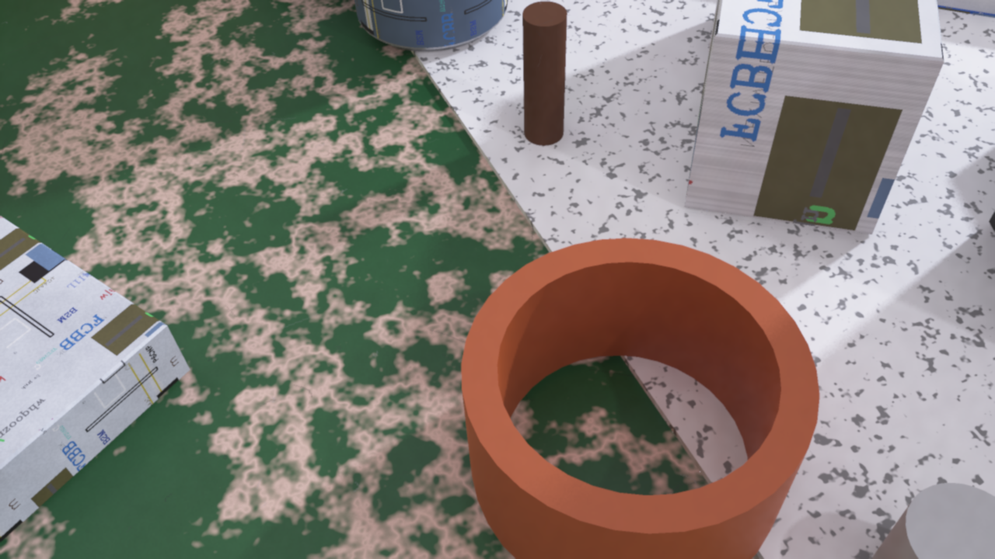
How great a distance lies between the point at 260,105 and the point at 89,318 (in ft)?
0.479

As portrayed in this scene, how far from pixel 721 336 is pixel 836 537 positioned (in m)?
0.066

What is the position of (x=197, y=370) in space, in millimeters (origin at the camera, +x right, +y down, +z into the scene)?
(-104, 32, 308)

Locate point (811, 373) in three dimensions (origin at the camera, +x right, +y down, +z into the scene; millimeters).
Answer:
(84, 25, 239)

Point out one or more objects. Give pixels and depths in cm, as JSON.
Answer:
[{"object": "box", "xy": [811, 107], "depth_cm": 29.9}]

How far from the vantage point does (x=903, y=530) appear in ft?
0.742

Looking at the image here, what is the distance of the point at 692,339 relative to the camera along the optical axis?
0.283 meters

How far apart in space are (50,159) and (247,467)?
18.7cm

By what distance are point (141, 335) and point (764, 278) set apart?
0.214 metres

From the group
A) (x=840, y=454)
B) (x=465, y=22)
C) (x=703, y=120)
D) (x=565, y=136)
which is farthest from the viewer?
(x=465, y=22)

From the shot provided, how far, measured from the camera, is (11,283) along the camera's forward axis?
302 mm

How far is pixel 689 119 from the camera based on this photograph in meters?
0.382

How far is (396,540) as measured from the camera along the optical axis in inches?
10.46

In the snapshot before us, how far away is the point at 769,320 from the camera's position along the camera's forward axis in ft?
0.823

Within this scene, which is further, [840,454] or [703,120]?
[703,120]

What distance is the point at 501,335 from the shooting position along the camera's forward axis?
251mm

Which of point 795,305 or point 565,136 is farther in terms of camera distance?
point 565,136

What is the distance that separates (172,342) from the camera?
294 millimetres
